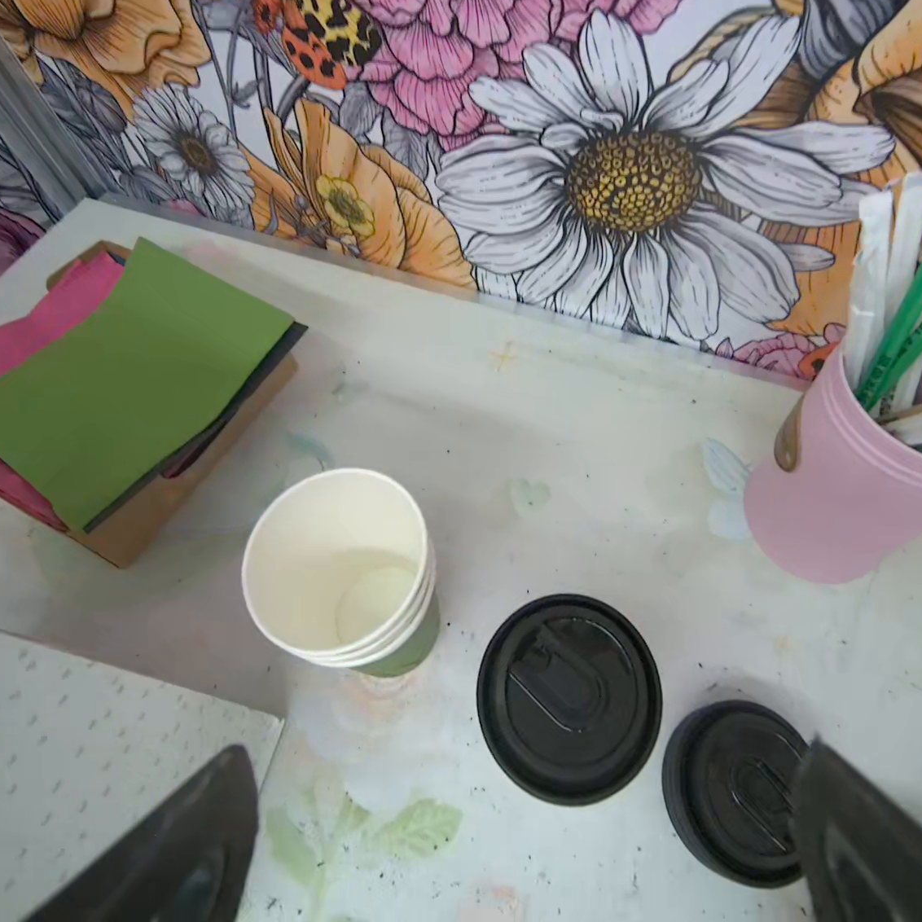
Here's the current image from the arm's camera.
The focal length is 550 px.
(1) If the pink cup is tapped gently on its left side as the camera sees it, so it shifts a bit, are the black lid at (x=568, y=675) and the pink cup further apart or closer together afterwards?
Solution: Further apart.
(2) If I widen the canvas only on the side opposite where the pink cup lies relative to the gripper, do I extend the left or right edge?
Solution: Left.
